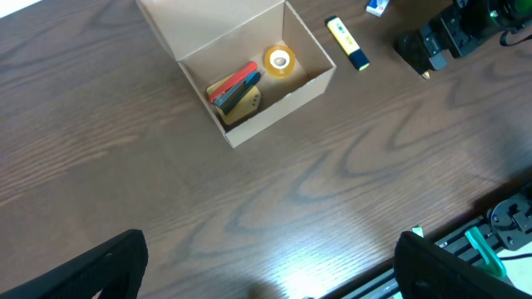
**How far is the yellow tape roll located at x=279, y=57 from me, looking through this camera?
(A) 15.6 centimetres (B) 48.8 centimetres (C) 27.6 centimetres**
B

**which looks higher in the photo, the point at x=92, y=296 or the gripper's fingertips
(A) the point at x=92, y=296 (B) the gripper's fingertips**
B

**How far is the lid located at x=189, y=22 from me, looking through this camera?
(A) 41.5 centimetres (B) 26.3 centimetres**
A

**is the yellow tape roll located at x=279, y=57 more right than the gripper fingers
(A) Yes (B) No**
A

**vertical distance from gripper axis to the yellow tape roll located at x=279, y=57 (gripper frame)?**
0.7 centimetres up.

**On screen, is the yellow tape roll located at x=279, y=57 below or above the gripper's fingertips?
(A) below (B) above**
B

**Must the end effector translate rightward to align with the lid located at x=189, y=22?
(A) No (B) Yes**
A

